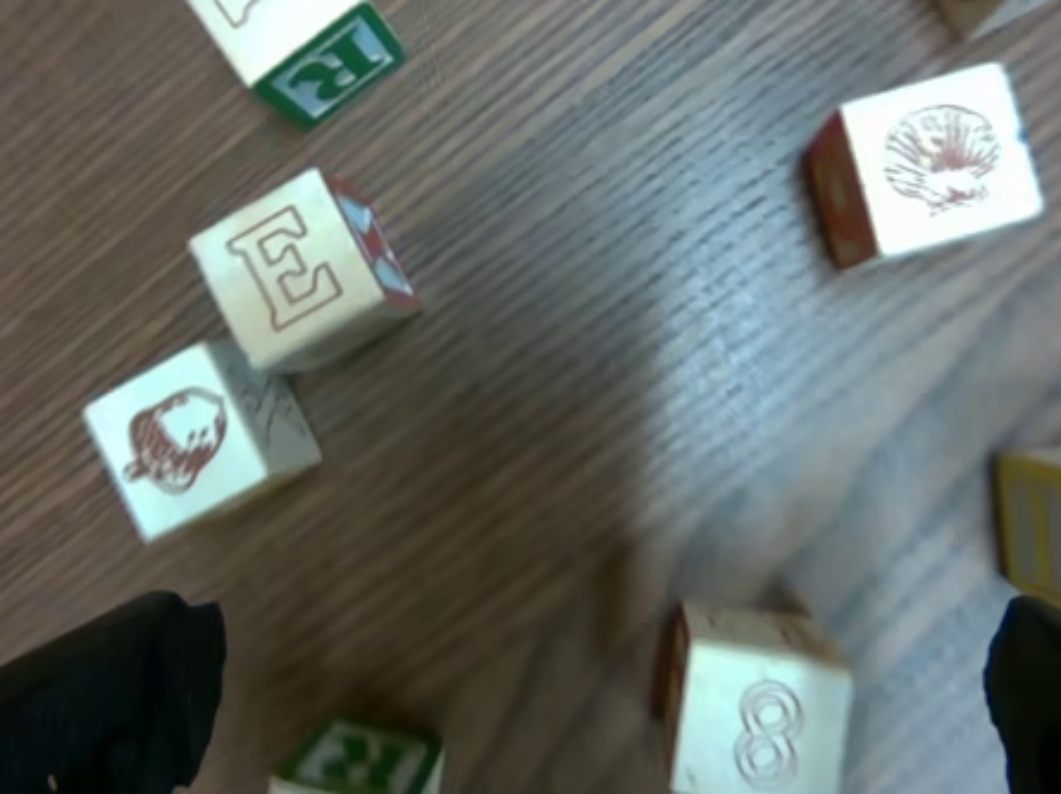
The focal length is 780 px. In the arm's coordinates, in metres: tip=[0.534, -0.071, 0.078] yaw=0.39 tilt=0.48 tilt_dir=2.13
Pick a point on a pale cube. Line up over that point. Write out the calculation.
Pale cube: pixel (199, 425)
Going straight down, the gripper lands at: (601, 522)
Gap right in the picture ~ -0.077 m
Gap up in the picture ~ 0.022 m
Picture right, in the arm's axes = (cos(yaw), sin(yaw)) = (cos(0.39), sin(0.39)) = (0.925, 0.380)
Picture up, in the arm's axes = (-sin(yaw), cos(yaw)) = (-0.380, 0.925)
Move = gap right * picture right + gap up * picture up = -0.077 * (0.925, 0.380) + 0.022 * (-0.380, 0.925) = (-0.080, -0.009) m
Target = tip + move = (0.534, -0.071) + (-0.080, -0.009) = (0.454, -0.080) m
Length of the move = sqrt((-0.080)**2 + (-0.009)**2) = 0.081 m
Lined up before the move (within 0.02 m)? 0.081 >= 0.02, so no
